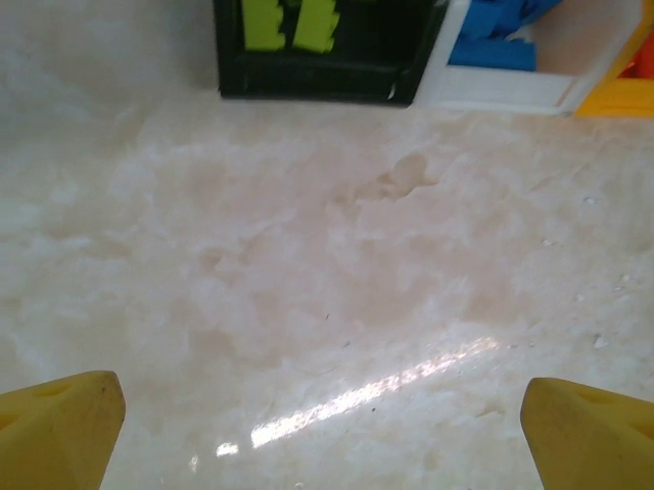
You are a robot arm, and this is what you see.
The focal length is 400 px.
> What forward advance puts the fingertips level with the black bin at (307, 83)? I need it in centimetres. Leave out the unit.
18.7
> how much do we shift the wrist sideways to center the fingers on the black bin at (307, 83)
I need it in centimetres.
left: 1.0
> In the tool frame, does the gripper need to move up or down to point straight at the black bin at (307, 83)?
up
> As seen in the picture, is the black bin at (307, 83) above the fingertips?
yes
